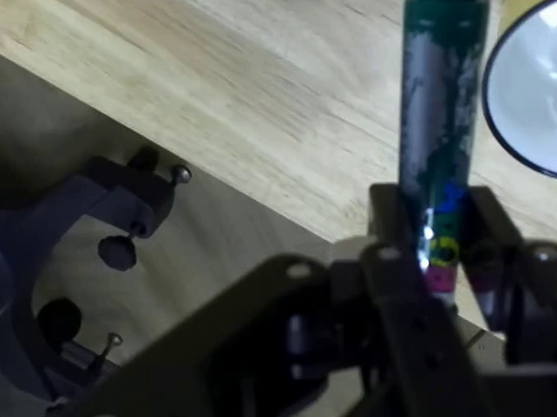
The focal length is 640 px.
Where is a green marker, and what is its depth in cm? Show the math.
Location: (445, 8)
Edge pixels: (400, 132), (471, 140)
Apparent size = sqrt((471 - 400)^2 + (140 - 132)^2) = 71 px
True size: about 1.6 cm
Depth = focal length * true size / apparent size = 640 * 1.6 / 71 = 14.4 cm
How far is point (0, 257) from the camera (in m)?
1.353
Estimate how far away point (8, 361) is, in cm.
160.1
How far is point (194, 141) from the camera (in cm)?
45.9
